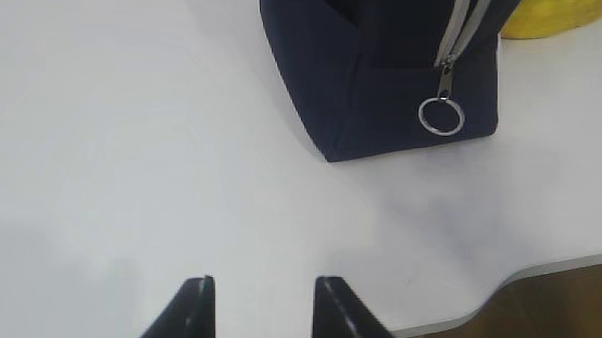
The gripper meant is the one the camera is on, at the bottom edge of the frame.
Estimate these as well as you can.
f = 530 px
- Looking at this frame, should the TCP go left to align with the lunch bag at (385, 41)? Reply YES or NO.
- NO.
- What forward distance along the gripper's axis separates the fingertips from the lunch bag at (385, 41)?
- Around 235 millimeters.
